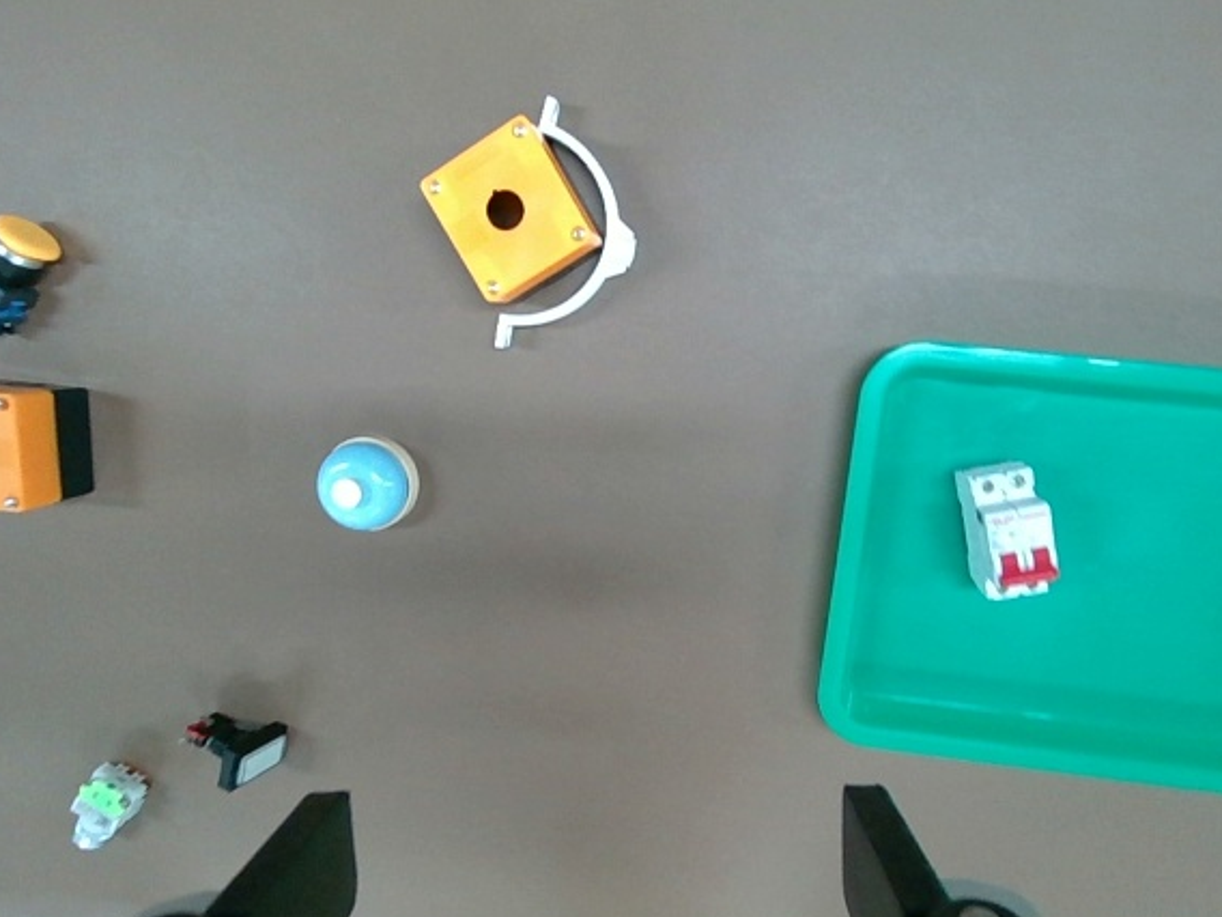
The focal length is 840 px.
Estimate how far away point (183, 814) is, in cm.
64.5
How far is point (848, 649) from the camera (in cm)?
53.8
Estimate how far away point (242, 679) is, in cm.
61.4
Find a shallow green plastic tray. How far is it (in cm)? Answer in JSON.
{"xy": [1175, 659], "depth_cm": 53.4}
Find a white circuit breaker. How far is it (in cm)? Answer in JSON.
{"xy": [1007, 524], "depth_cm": 47.0}
